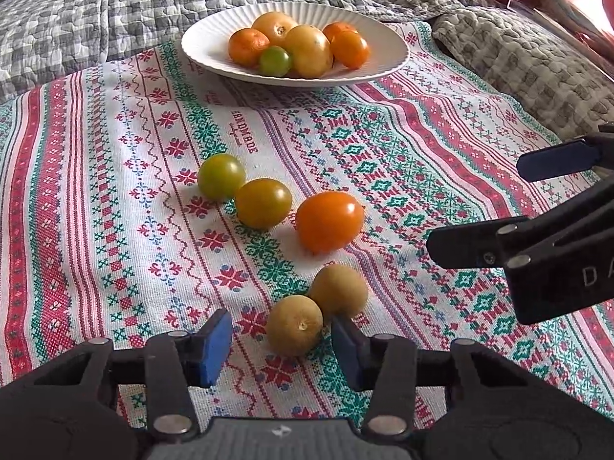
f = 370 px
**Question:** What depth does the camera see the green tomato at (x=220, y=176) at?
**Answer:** 0.206 meters.

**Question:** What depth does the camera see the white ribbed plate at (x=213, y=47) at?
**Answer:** 0.307 meters.

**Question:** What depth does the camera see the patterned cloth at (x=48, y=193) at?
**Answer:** 0.207 meters.

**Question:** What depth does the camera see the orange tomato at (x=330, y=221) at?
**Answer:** 0.186 meters.

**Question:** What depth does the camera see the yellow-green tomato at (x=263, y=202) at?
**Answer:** 0.196 meters.

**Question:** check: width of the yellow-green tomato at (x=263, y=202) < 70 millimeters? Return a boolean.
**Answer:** True

